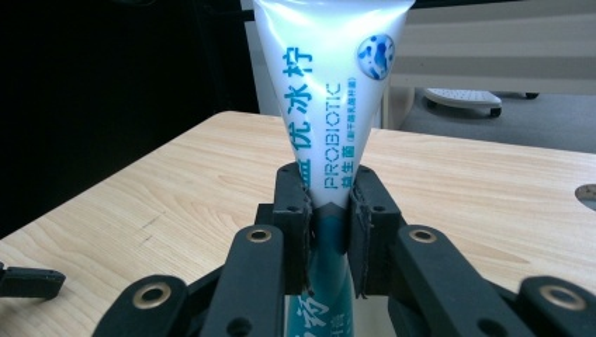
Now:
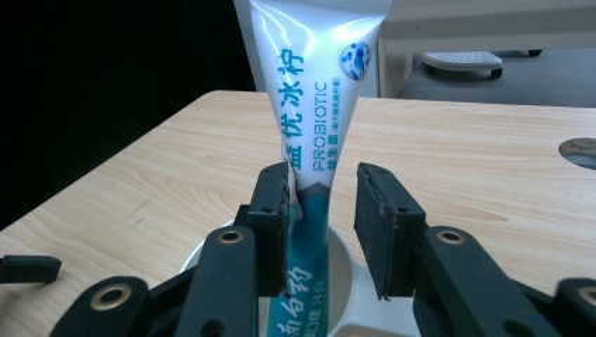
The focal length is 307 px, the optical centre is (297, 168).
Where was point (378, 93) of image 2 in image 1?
[381, 124]
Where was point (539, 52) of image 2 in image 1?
[535, 95]
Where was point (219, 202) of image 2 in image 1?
[232, 225]
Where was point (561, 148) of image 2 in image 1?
[577, 192]
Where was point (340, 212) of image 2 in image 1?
hidden
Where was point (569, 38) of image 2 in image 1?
[567, 85]
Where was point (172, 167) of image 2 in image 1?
[183, 185]
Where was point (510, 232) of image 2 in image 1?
[533, 275]
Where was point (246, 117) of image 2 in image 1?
[259, 139]
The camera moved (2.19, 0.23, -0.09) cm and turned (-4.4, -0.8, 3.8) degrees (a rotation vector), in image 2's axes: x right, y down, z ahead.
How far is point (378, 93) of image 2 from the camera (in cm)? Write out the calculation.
In image 1: (381, 124)
Lens distortion: small
Without the rotation = (381, 124) rotated by (4.4, 0.8, -3.8) degrees = (383, 94)
Parallax in x = 383 - 378 = 5 px, too small to triangulate
Estimated depth: about 142.7 cm
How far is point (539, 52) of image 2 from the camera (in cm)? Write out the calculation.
In image 1: (535, 95)
Lens distortion: small
Without the rotation = (535, 95) rotated by (4.4, 0.8, -3.8) degrees = (541, 52)
Parallax in x = 541 - 539 = 2 px, too small to triangulate
Estimated depth: about 172.8 cm
